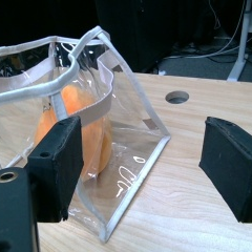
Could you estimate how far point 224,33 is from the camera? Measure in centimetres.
Approximately 185.1cm.
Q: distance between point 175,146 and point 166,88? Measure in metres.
Approximately 0.182m.
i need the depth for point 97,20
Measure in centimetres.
Approximately 143.4cm.
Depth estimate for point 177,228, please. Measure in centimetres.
Approximately 27.8cm.
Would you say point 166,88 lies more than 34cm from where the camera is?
Yep.
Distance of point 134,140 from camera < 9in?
Nope.
